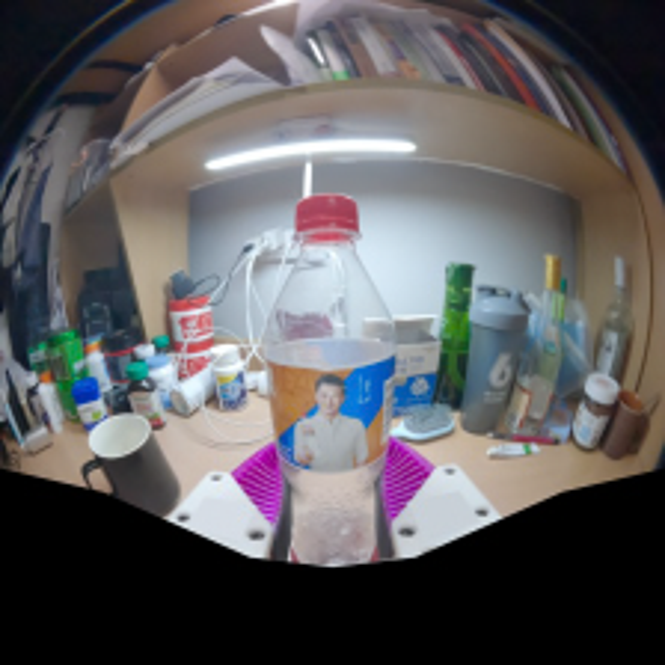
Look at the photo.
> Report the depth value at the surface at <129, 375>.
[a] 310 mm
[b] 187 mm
[a] 310 mm
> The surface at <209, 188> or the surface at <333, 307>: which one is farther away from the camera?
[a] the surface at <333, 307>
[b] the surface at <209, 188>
[b] the surface at <209, 188>
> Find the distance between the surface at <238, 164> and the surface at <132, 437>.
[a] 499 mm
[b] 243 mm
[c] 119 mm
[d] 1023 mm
[a] 499 mm
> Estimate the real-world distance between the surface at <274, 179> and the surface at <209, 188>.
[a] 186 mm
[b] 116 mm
[a] 186 mm
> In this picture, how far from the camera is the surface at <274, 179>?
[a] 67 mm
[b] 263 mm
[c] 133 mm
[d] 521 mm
[d] 521 mm
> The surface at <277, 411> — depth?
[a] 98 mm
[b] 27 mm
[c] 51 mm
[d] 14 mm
[a] 98 mm
